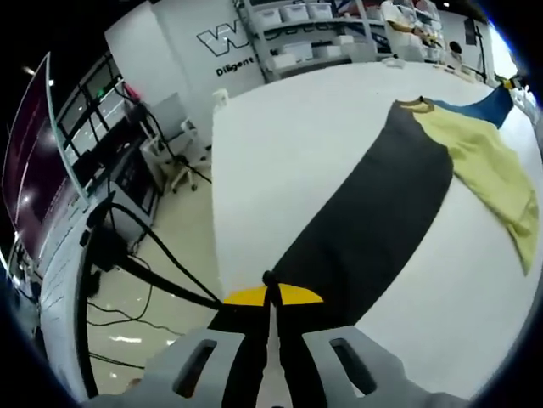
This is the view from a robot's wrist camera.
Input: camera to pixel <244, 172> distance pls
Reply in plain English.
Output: The depth of pixel <244, 172> is 0.290 meters.
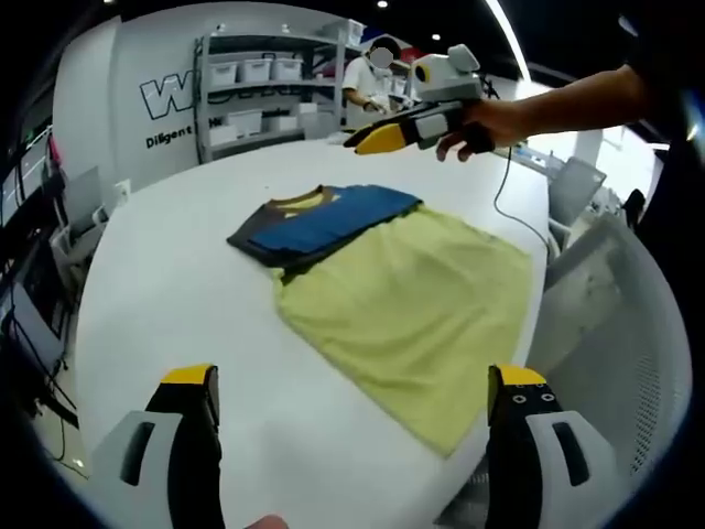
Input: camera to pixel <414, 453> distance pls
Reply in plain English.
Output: The depth of pixel <414, 453> is 0.125 meters.
